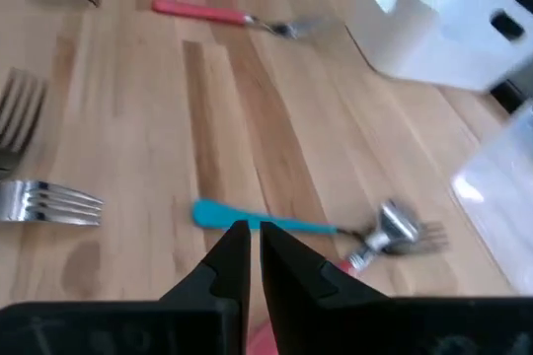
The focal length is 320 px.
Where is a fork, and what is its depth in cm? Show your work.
Position in the image: (21, 200)
Edge pixels: (23, 221), (25, 180)
Size in the image = √((25 − 23)² + (221 − 180)²) = 41 px
Real size ≈ 2.1 cm
Distance from the camera = focal length × real size ÷ size in the image = 320 × 2.1 ÷ 41 = 16.4 cm
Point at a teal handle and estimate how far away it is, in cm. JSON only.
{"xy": [214, 215], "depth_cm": 19.9}
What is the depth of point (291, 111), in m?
0.29
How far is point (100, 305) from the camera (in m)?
0.04
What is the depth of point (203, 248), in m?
0.19
